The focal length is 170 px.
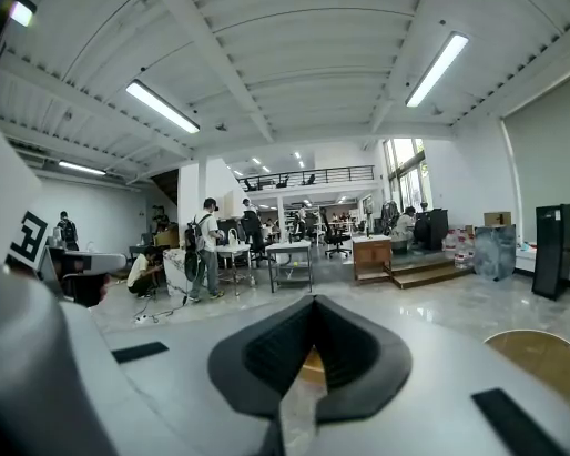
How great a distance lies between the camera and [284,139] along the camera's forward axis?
9.642 ft

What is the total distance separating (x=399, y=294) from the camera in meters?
1.975

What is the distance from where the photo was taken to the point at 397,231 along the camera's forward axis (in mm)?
2979

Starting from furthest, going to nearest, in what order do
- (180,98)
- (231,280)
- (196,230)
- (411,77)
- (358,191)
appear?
(358,191) → (231,280) → (196,230) → (180,98) → (411,77)

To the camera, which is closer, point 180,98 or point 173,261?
point 180,98

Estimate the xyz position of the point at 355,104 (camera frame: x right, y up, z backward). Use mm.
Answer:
(1054, 1943, -2069)

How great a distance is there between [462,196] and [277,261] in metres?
4.169

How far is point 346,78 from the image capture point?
60.15 inches

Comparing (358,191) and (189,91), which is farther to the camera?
(358,191)

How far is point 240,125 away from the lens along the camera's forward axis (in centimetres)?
269.7

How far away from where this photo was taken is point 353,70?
1.407 m

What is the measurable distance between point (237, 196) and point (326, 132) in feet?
10.266

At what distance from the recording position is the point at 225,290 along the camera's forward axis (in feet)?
10.300

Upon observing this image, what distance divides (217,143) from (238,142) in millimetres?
508

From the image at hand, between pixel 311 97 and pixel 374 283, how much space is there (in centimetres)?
315.7

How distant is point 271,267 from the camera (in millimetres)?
2851

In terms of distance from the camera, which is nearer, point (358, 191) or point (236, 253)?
point (236, 253)

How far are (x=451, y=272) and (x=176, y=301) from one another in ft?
15.324

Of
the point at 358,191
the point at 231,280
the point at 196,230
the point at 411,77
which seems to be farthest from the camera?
the point at 358,191

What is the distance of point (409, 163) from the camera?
14.200 ft

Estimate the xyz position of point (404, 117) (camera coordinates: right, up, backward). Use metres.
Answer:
(2.149, 2.048, -2.203)

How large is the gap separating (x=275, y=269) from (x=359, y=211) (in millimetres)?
3769

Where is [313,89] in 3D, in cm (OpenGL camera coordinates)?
(32.1, 187.9, -181.4)
